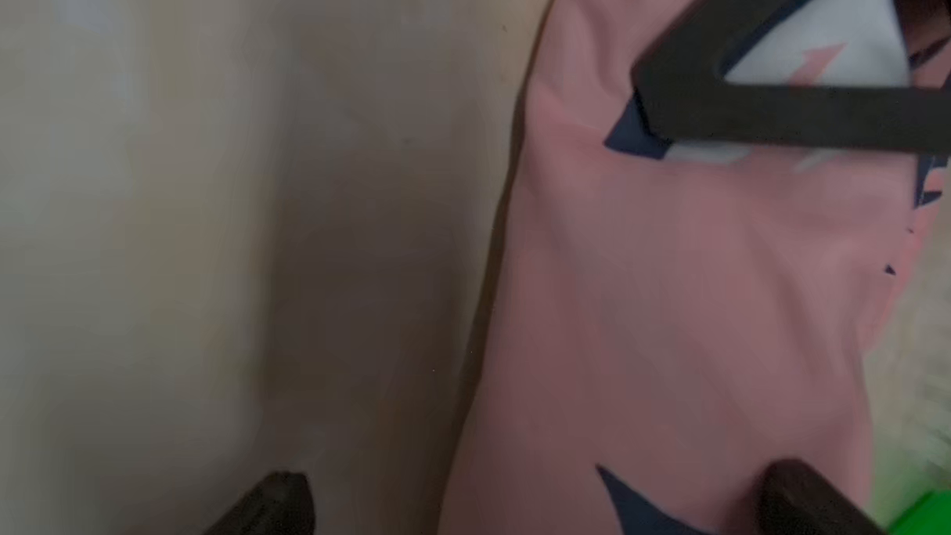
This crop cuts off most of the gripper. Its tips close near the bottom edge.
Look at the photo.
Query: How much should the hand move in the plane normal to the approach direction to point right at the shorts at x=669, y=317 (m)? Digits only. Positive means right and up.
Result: (+0.026, +0.026)
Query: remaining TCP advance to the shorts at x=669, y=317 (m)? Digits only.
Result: 0.020
